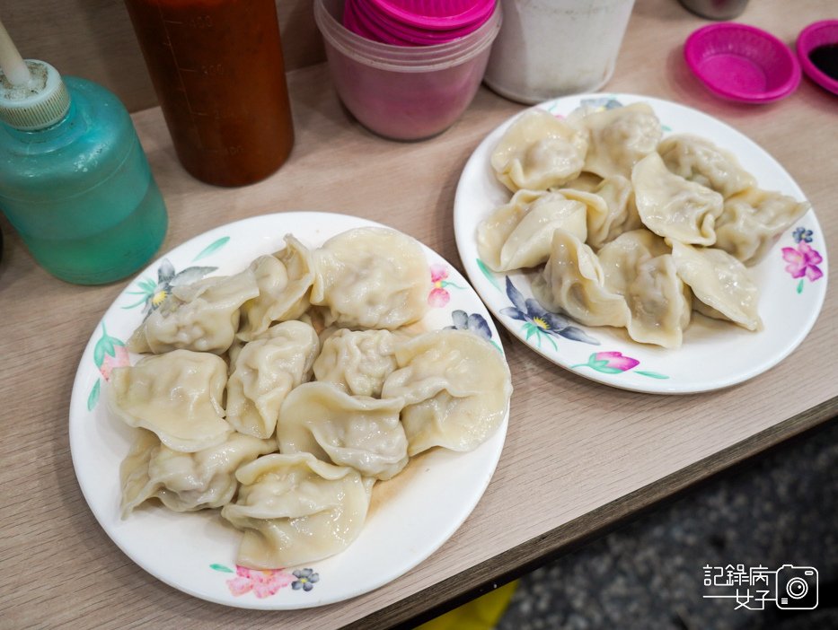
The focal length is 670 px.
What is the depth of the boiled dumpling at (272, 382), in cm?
33.2
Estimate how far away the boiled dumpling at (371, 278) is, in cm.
36.1
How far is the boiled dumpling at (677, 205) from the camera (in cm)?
40.9
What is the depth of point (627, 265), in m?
0.40
